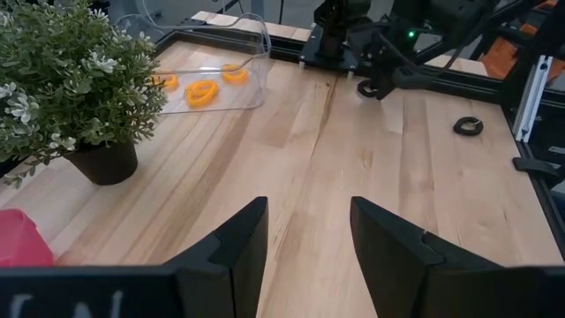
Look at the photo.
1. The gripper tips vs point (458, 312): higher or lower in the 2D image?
In the 2D image, the gripper tips appear higher than point (458, 312).
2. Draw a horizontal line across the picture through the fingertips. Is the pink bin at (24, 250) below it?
Yes.
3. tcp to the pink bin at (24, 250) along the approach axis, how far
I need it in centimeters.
Approximately 11.9 centimeters.
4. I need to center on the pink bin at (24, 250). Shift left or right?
For the pink bin at (24, 250), it's left.
